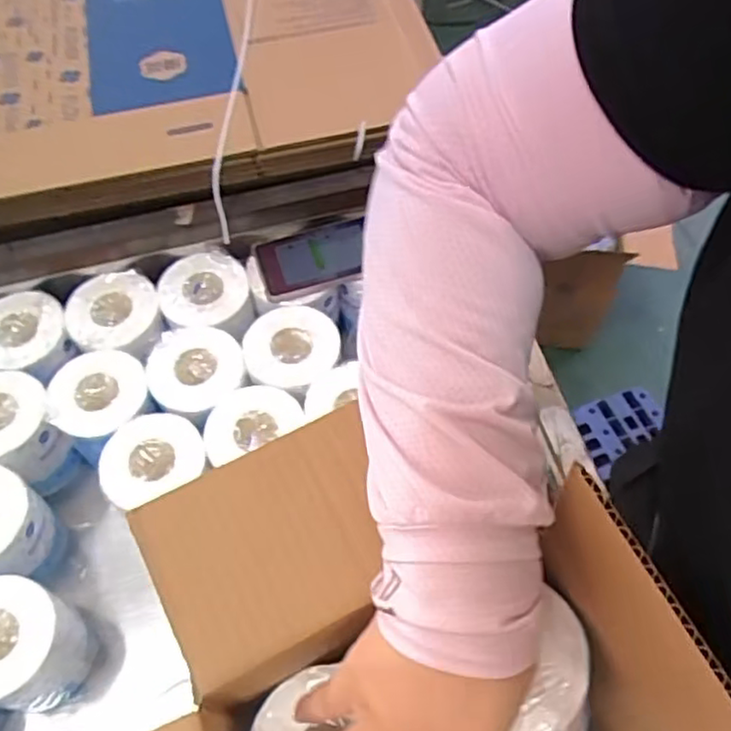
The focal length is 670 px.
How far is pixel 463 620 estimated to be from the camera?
0.893 feet

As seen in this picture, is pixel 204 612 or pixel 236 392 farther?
pixel 236 392

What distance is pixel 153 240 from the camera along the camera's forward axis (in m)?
0.712

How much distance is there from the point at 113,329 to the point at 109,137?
8.01 inches

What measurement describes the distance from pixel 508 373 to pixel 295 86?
0.707 m

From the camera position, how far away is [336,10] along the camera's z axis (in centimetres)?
84.5

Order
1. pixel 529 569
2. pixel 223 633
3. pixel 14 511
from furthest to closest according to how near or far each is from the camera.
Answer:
pixel 14 511, pixel 223 633, pixel 529 569

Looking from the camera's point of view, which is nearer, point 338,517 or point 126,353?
point 338,517

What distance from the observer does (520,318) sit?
29.9 centimetres

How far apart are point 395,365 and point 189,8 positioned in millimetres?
771

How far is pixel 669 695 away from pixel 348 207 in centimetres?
56.4

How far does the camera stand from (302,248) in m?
0.732

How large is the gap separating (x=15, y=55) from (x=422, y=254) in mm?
732

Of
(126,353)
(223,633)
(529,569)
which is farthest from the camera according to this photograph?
(126,353)

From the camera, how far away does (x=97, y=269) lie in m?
0.732

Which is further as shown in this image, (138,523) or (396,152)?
(138,523)

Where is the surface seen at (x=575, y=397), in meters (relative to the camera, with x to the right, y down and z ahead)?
(0.547, 0.085, 1.763)

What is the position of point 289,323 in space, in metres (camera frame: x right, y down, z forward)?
(-0.079, -0.044, 0.701)

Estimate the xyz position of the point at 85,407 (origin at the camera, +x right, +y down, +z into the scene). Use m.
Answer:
(-0.274, 0.042, 0.647)

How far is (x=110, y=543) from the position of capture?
692 millimetres

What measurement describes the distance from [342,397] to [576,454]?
0.224m

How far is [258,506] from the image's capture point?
0.356m

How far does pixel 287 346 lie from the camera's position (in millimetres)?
685
